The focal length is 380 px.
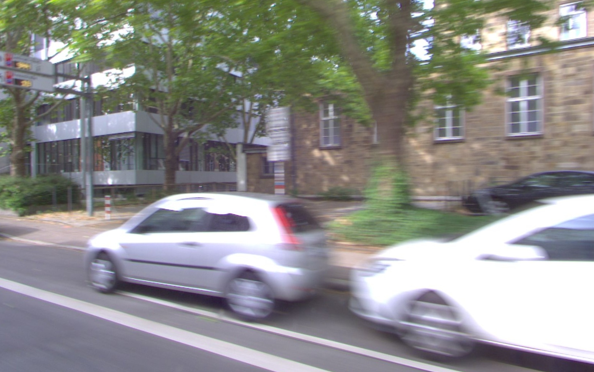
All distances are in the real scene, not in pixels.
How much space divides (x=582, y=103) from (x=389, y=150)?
15664mm

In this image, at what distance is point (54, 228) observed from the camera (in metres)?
12.4

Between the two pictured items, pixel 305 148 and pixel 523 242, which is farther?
pixel 305 148

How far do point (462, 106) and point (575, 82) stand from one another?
8.90 m

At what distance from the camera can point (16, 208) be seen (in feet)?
49.3

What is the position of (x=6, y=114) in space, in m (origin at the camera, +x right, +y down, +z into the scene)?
(-13.41, -3.18, 16.56)

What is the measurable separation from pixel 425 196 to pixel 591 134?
799 cm

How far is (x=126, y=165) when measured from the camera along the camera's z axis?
32.5 m

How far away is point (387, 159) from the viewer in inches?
336

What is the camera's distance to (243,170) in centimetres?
2811

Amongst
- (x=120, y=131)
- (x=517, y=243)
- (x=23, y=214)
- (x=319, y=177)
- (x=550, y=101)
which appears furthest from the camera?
(x=120, y=131)

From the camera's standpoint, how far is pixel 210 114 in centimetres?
2547

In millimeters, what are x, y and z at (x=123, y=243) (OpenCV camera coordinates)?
(-2451, 787, 5185)

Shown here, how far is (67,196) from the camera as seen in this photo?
16.6 m

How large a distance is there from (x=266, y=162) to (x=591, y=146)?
1854 centimetres

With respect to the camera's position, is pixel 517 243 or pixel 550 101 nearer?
pixel 517 243

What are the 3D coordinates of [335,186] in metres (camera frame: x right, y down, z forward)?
(2.54, 0.07, 24.79)

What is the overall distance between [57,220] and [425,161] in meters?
18.6

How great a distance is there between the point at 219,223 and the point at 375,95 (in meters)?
5.70

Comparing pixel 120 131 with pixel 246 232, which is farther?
pixel 120 131

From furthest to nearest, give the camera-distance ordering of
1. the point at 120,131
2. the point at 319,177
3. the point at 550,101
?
the point at 120,131 > the point at 319,177 > the point at 550,101

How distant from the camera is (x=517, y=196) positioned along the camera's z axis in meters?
11.4

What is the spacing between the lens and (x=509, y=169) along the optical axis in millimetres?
20112
